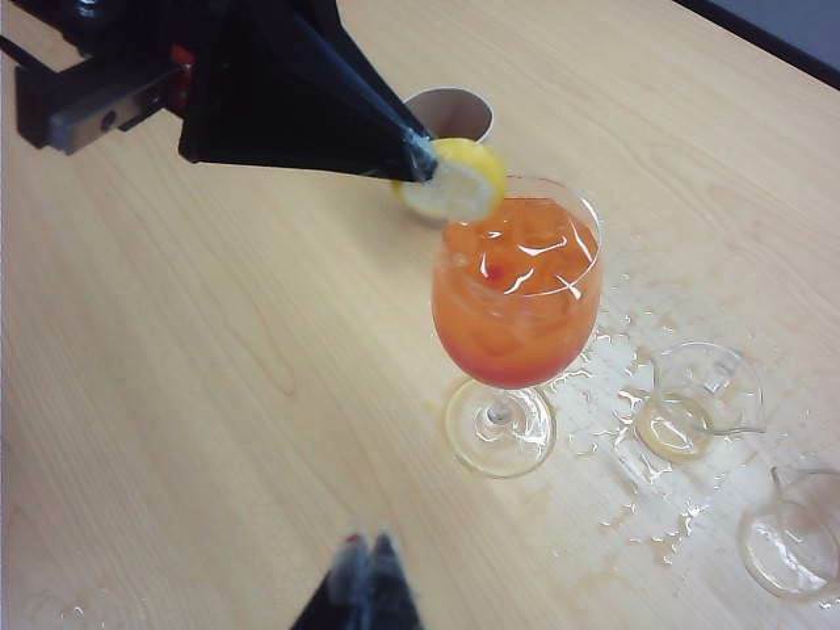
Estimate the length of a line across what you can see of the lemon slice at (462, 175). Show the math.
Real size ~ 3.6 cm
Endpoints: (425, 216), (488, 148)
Apparent size = sqrt((488 - 425)**2 + (216 - 148)**2) = 93 px
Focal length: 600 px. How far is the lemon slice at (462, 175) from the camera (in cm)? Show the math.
Depth = focal length * real size / apparent size = 600 * 3.6 / 93 = 23.2 cm
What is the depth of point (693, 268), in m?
0.469
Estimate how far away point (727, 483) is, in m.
0.379
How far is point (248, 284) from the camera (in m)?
0.483
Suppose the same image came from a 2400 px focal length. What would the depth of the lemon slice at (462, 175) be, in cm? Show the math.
Depth = focal length * real size / apparent size = 2400 * 3.6 / 93 = 92.9 cm
